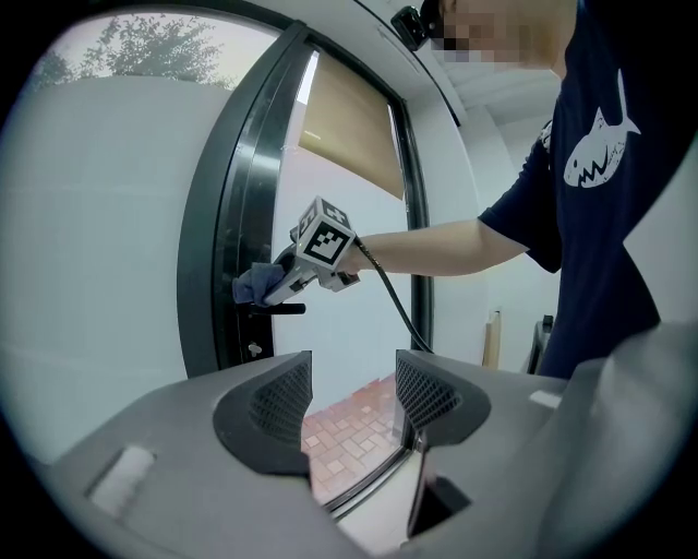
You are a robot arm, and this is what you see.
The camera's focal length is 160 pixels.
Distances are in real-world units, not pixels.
Question: What is the distance between the point at (287, 242) and the point at (449, 206), measured point to point?
Answer: 82.1 cm.

Question: Does the gap between the lens and the point at (449, 206) exceed 150 cm? Write 1 for yes and 0 for no.
Answer: 0

Question: Does the point at (278, 352) fall at a range of less than 20 cm from the camera? Write 1 for yes and 0 for no.
Answer: 0

Question: From where the camera is, is the point at (322, 145) the more distant one compared to the point at (260, 270)? Write 1 for yes and 0 for no.
Answer: 1

Question: How much farther away does the point at (411, 173) sit than the point at (295, 323)?
Answer: 44.0 cm.

